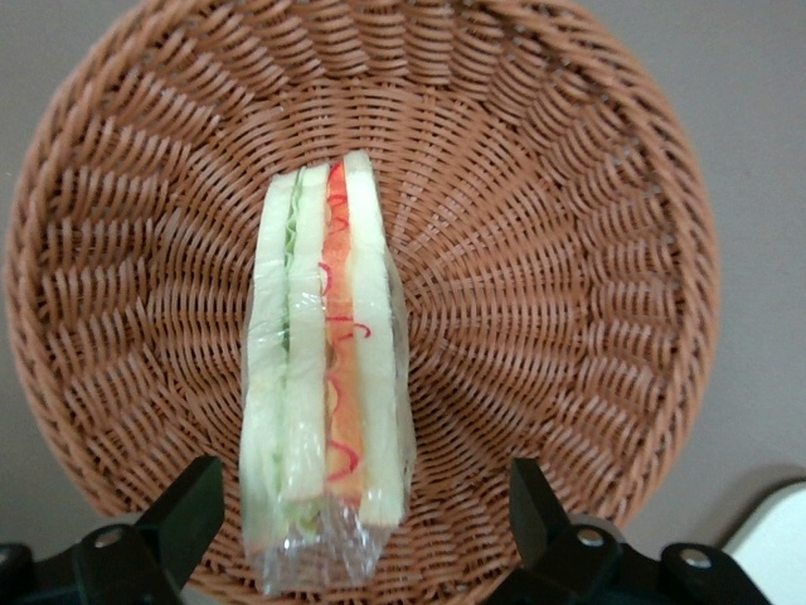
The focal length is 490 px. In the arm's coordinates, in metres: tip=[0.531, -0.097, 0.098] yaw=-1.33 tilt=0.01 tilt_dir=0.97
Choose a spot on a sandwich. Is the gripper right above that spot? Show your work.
Sandwich: pixel (328, 378)
Spot straight below the gripper: (370, 465)
Gap right in the picture ≈ -0.012 m
Gap up in the picture ≈ 0.032 m
Picture right, in the arm's axes = (cos(yaw), sin(yaw)) = (cos(-1.33), sin(-1.33)) = (0.238, -0.971)
Picture up, in the arm's axes = (-sin(yaw), cos(yaw)) = (0.971, 0.238)
Move = gap right × picture right + gap up × picture up = -0.012 × (0.238, -0.971) + 0.032 × (0.971, 0.238) = (0.028, 0.019) m
Goal = tip + move = (0.531, -0.097) + (0.028, 0.019) = (0.559, -0.078) m
Length of the move = √(0.028² + 0.019²) = 0.034 m
Lined up (within 0.02 m)? 0.034 ≥ 0.02, so no
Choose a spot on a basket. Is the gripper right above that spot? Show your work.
Basket: pixel (556, 227)
Spot straight below the gripper: (370, 465)
Gap right in the picture ≈ 0.085 m
Gap up in the picture ≈ 0.079 m
Picture right, in the arm's axes = (cos(yaw), sin(yaw)) = (cos(-1.33), sin(-1.33)) = (0.238, -0.971)
Picture up, in the arm's axes = (-sin(yaw), cos(yaw)) = (0.971, 0.238)
Move = gap right × picture right + gap up × picture up = 0.085 × (0.238, -0.971) + 0.079 × (0.971, 0.238) = (0.097, -0.064) m
Goal = tip + move = (0.531, -0.097) + (0.097, -0.064) = (0.628, -0.161) m
Length of the move = √(0.097² + (-0.064)²) = 0.116 m
Lined up (within 0.02 m)? 0.116 ≥ 0.02, so no
